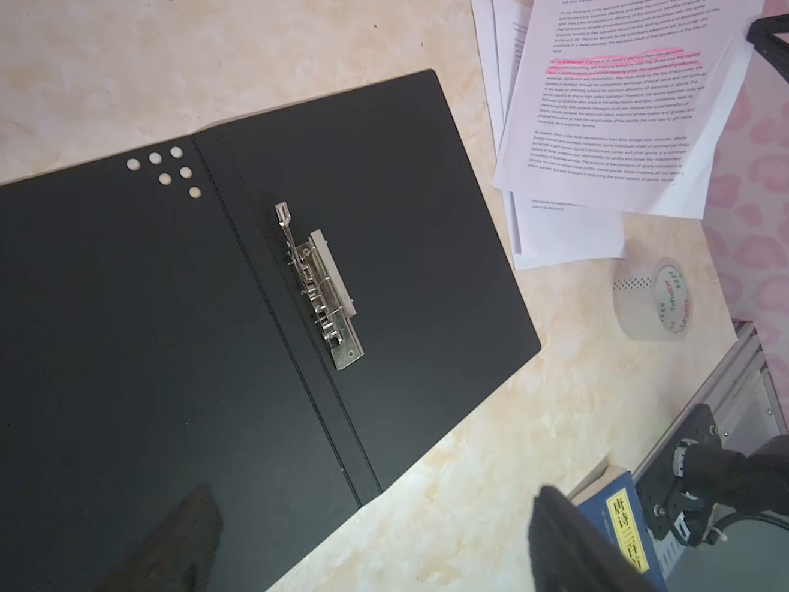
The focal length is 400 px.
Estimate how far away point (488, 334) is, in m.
0.41
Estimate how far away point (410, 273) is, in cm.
37.8
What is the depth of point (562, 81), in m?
0.45
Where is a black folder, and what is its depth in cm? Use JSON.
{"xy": [73, 358], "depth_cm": 25.5}
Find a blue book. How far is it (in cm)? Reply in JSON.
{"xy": [605, 500], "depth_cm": 44.8}
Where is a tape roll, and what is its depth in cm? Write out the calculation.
Location: (649, 290)
Opposite edges: (652, 260), (652, 339)
Size in pixels = 339 - 260 = 79 px
True size ≈ 9.3 cm
Distance from the camera = focal length × true size / size in pixels = 400 × 9.3 / 79 = 47.1 cm
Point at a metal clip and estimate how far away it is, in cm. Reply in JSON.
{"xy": [329, 300], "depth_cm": 32.5}
